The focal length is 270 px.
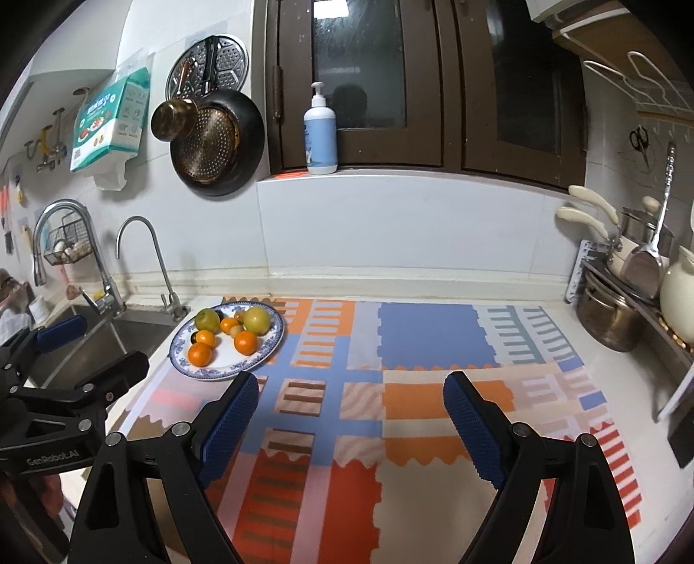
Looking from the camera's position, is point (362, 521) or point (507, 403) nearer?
point (362, 521)

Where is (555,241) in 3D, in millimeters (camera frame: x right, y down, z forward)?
(455, -128, 458)

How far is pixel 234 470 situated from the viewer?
0.765 ft

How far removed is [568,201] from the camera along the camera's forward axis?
40.9 centimetres

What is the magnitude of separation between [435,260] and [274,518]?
505mm

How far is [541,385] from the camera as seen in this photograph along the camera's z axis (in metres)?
0.313

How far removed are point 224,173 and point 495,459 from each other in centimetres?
53.4

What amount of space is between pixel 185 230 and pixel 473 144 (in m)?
0.663

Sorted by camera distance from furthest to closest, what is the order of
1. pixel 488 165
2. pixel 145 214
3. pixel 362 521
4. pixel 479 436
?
pixel 145 214
pixel 488 165
pixel 362 521
pixel 479 436

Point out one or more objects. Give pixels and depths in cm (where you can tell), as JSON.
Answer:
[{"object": "white jug", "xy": [679, 300]}, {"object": "patterned mat", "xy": [434, 339], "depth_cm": 43.1}]

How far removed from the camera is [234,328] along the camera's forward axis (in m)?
0.429

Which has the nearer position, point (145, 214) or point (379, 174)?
point (379, 174)

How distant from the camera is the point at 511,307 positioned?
0.488m

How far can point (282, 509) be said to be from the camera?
0.200 m

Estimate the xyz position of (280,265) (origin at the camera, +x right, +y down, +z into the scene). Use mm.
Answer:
(-150, -71, 554)

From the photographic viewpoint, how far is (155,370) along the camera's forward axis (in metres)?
0.362

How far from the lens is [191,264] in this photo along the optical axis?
571 millimetres

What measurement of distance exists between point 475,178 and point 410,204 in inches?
5.88
